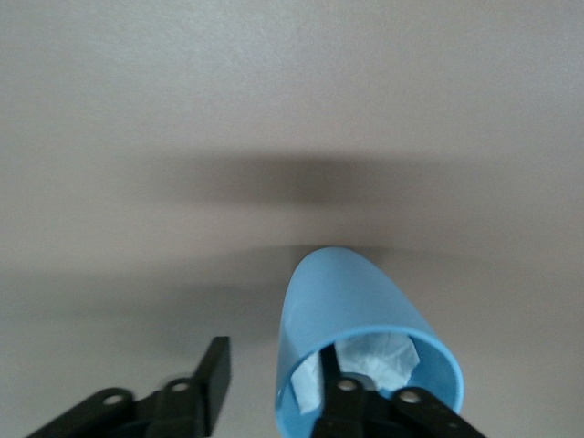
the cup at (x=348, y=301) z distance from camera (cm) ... 15.4
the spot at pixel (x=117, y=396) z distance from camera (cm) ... 10.8
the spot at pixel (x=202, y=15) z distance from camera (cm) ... 18.5
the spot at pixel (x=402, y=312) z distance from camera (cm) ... 15.0
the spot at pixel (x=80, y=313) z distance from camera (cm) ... 24.1
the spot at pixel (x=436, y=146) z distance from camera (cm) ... 21.6
